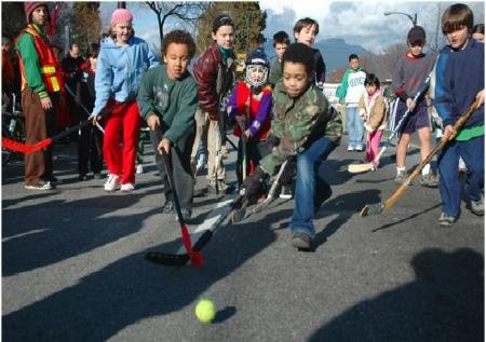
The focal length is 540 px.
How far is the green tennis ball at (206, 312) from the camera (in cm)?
277.0
